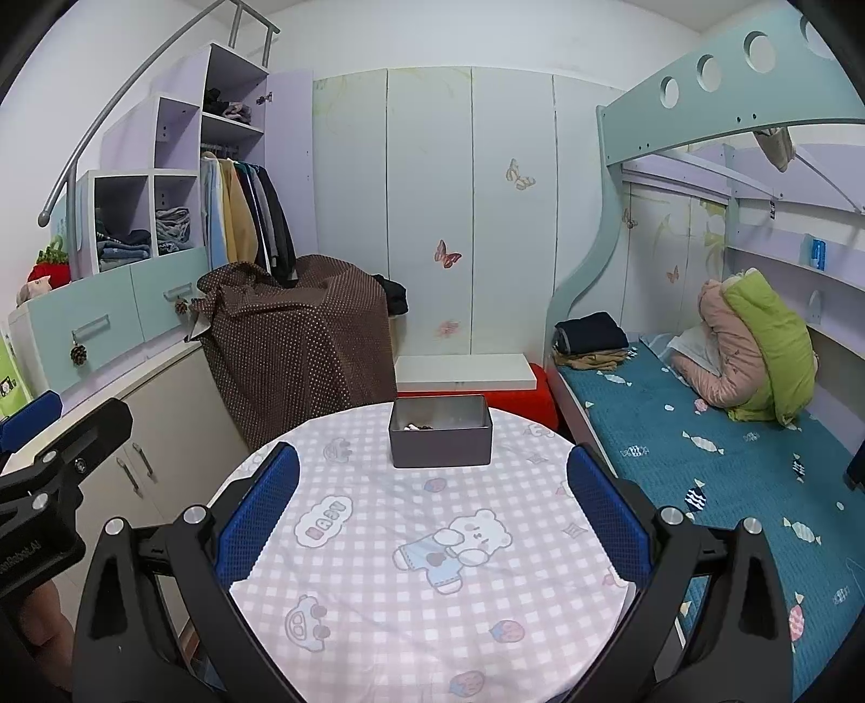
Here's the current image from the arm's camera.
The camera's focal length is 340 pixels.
How far into the scene is the bunk bed @ (703, 444), counting from the camera? Answer in a sentence.
=> From the look of it, the bunk bed @ (703, 444) is 79.0 cm from the camera.
How wide is the grey jewelry box @ (441, 433), so I know how far to open the claw? Answer in a sentence.
=> The width of the grey jewelry box @ (441, 433) is 14.1 cm.
How far into the scene is the brown dotted cloth @ (298, 346), counting from the camera? Answer in a sentence.
=> Seen from the camera, the brown dotted cloth @ (298, 346) lies at a depth of 87.2 cm.
Say which is nearer to the lens: the pink-and-white checked tablecloth @ (433, 568) or the grey jewelry box @ (441, 433). Answer in a sentence.
=> Of the pink-and-white checked tablecloth @ (433, 568) and the grey jewelry box @ (441, 433), nearest the camera position is the pink-and-white checked tablecloth.
